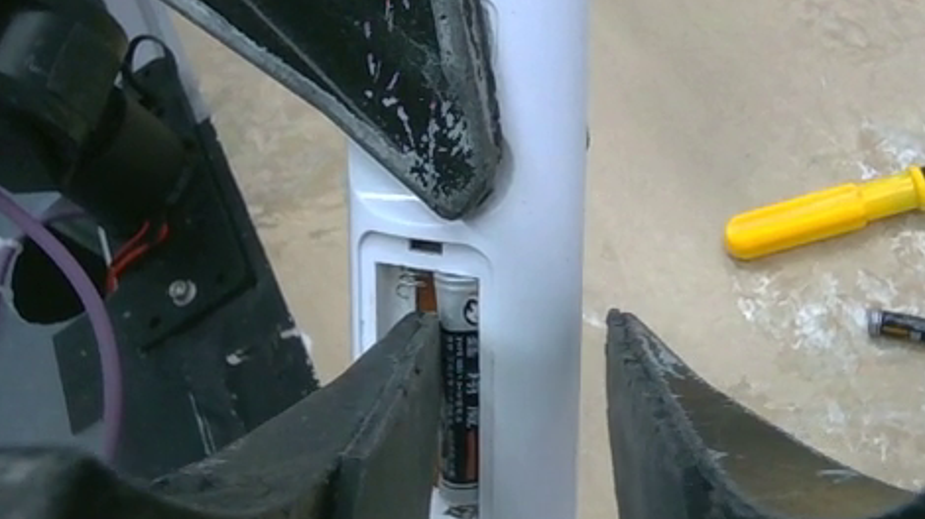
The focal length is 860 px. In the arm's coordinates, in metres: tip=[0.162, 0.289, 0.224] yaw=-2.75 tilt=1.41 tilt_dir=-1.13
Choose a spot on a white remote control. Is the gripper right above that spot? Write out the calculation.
White remote control: pixel (534, 93)
Where the gripper would land: (524, 333)
Error right in the picture ≈ 0.012 m
Error up in the picture ≈ 0.026 m
Picture right, in the arm's axes = (cos(yaw), sin(yaw)) = (cos(-2.75), sin(-2.75)) = (-0.924, -0.382)
Picture up, in the arm's axes = (-sin(yaw), cos(yaw)) = (0.382, -0.924)
Move = error right × picture right + error up × picture up = 0.012 × (-0.924, -0.382) + 0.026 × (0.382, -0.924) = (-0.001, -0.029) m
New position = tip + move = (0.162, 0.289) + (-0.001, -0.029) = (0.161, 0.260) m
Distance to move = √((-0.001)² + (-0.029)²) = 0.029 m
Lined up (within 0.02 m)? 0.029 ≥ 0.02, so no
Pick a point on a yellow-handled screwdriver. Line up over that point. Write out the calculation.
Yellow-handled screwdriver: pixel (847, 211)
Where the gripper would land: (524, 333)
Error right in the picture ≈ 0.072 m
Error up in the picture ≈ 0.119 m
Picture right, in the arm's axes = (cos(yaw), sin(yaw)) = (cos(-2.75), sin(-2.75)) = (-0.924, -0.382)
Picture up, in the arm's axes = (-sin(yaw), cos(yaw)) = (0.382, -0.924)
Move = error right × picture right + error up × picture up = 0.072 × (-0.924, -0.382) + 0.119 × (0.382, -0.924) = (-0.021, -0.137) m
New position = tip + move = (0.162, 0.289) + (-0.021, -0.137) = (0.141, 0.152) m
Distance to move = √((-0.021)² + (-0.137)²) = 0.139 m
Lined up already (within 0.02 m)? 0.139 ≥ 0.02, so no
